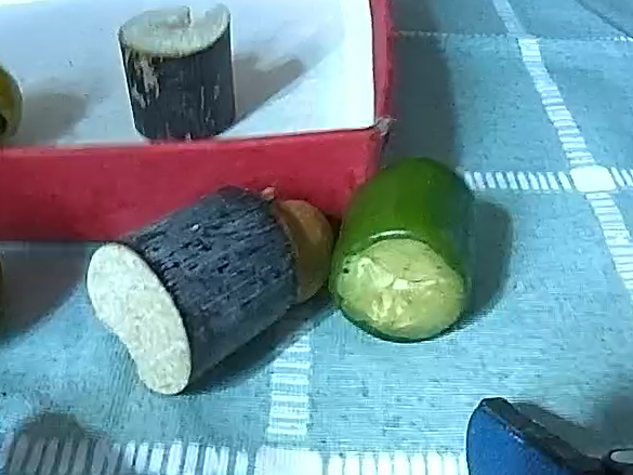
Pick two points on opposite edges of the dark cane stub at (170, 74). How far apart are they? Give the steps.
Actual span ≈ 3.3 cm
Edge pixels: (126, 77), (233, 70)
Span in the image = √((233 − 126)² + (77 − 70)²) = 107 px
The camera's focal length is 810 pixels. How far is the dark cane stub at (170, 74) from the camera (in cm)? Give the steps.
Depth = focal length × actual span / span in the image = 810 × 3.3 / 107 = 25.0 cm
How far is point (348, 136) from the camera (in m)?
0.19
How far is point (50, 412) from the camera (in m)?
0.17
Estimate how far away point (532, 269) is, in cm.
20.0
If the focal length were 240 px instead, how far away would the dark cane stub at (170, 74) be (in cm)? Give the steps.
Depth = focal length × actual span / span in the image = 240 × 3.3 / 107 = 7.4 cm
